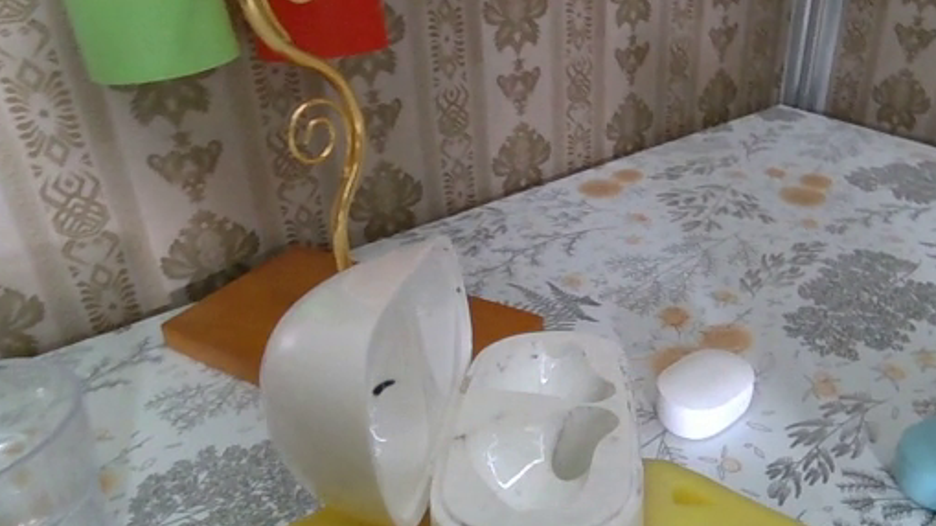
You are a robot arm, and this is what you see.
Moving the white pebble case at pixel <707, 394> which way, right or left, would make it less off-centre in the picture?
left
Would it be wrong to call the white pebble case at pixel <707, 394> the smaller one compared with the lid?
yes
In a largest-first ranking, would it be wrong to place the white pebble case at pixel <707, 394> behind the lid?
yes
